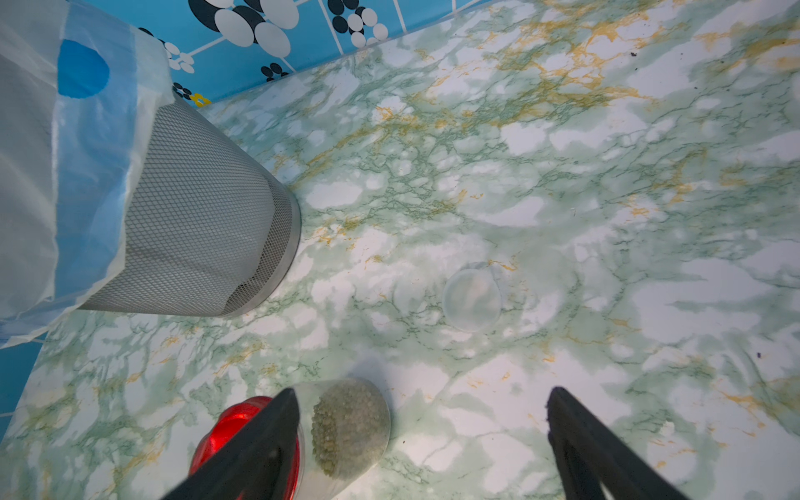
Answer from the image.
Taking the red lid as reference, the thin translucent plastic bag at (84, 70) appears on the left side in the photo.
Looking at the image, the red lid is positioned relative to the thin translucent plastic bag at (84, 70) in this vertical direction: down.
